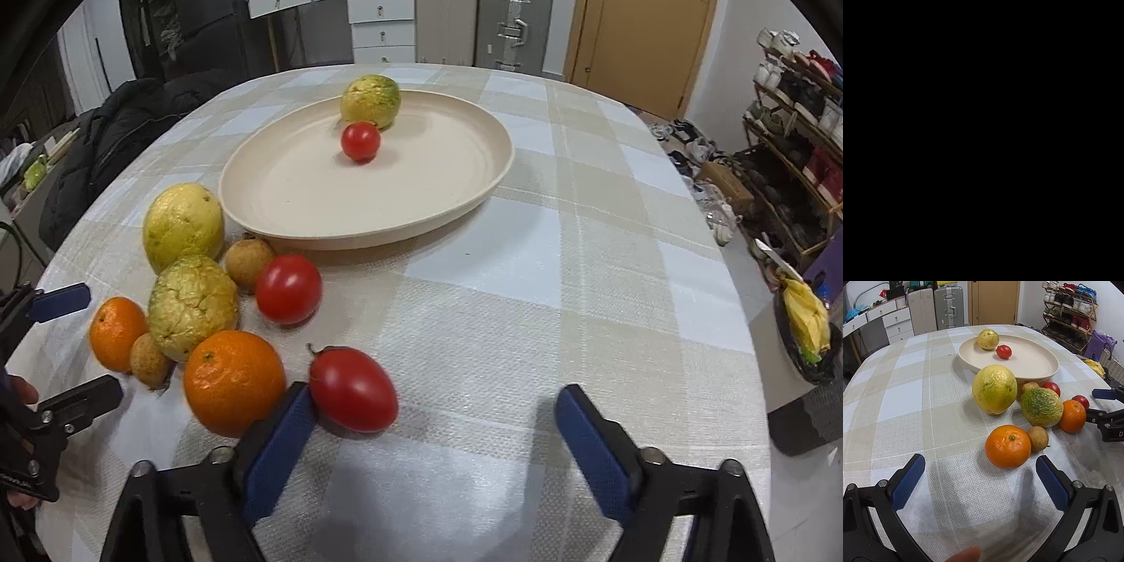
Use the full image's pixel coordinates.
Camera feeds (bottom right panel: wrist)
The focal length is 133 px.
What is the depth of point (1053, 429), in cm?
15.0
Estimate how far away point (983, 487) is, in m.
0.112
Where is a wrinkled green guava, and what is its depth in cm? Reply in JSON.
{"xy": [1042, 407], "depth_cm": 12.5}
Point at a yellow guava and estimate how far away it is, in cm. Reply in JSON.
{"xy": [994, 389], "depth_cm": 13.0}
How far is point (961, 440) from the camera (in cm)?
14.3
